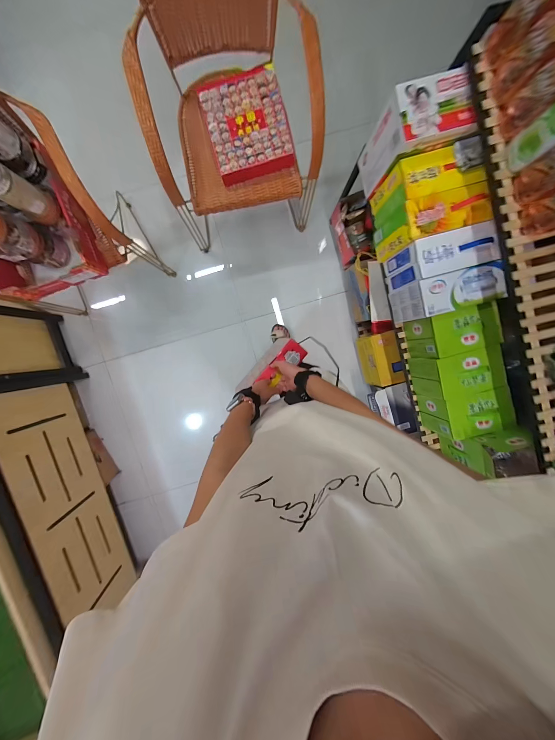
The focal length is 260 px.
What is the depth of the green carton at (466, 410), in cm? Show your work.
Opposite edges: (421, 419), (514, 410)
Real size ≈ 33.0 cm
Size in the image = √((514 − 421)² + (419 − 410)²) = 93 px
Distance = focal length × real size ÷ size in the image = 260 × 33.0 ÷ 93 = 92.3 cm
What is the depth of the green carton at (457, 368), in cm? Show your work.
Opposite edges: (412, 381), (504, 367)
Real size ≈ 32.8 cm
Size in the image = √((504 − 412)² + (381 − 367)²) = 93 px
Distance = focal length × real size ÷ size in the image = 260 × 32.8 ÷ 93 = 91.7 cm
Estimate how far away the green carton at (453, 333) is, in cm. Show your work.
Opposite edges: (407, 344), (500, 321)
Real size ≈ 33.0 cm
Size in the image = √((500 − 407)² + (344 − 321)²) = 96 px
Distance = focal length × real size ÷ size in the image = 260 × 33.0 ÷ 96 = 89.4 cm
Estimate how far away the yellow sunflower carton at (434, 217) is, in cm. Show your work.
Opposite edges: (375, 243), (489, 198)
Real size ≈ 38.3 cm
Size in the image = √((489 − 375)² + (243 − 198)²) = 123 px
Distance = focal length × real size ÷ size in the image = 260 × 38.3 ÷ 123 = 81.0 cm
